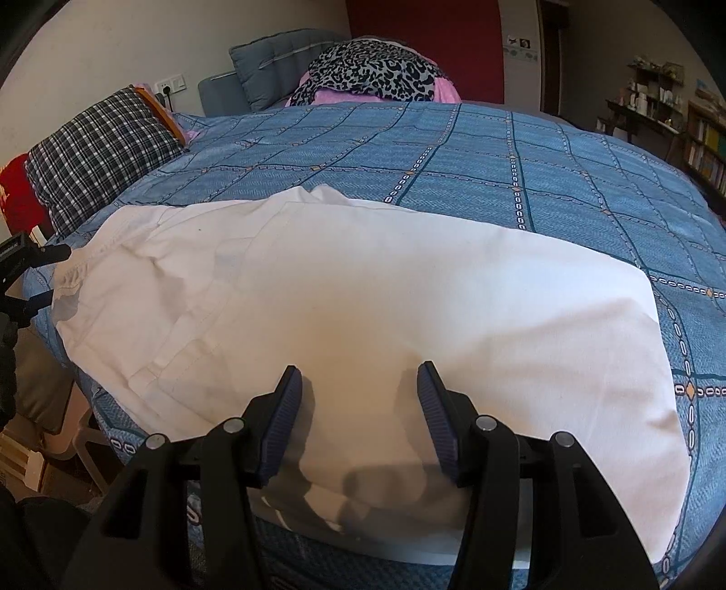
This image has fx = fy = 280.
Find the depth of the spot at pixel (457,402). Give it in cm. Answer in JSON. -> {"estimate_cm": 8.4}
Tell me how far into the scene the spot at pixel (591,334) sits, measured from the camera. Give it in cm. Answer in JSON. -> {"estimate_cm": 10.3}
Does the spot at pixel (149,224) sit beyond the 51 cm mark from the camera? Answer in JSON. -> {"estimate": false}
